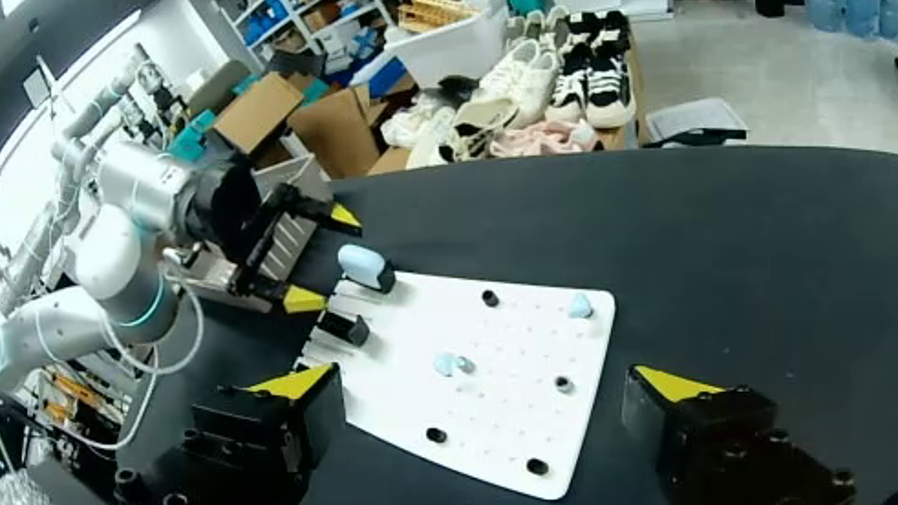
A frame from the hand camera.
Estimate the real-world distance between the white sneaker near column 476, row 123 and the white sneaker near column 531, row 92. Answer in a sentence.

The vector from the white sneaker near column 476, row 123 to the white sneaker near column 531, row 92 has a length of 18.2 cm.

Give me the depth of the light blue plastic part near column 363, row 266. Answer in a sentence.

The light blue plastic part near column 363, row 266 is at a depth of 34.4 cm.

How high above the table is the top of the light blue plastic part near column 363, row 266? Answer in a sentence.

Measured up from the table, the highest point of the light blue plastic part near column 363, row 266 is at 6.3 cm.

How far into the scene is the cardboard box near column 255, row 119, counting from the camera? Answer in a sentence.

Seen from the camera, the cardboard box near column 255, row 119 lies at a depth of 126.1 cm.

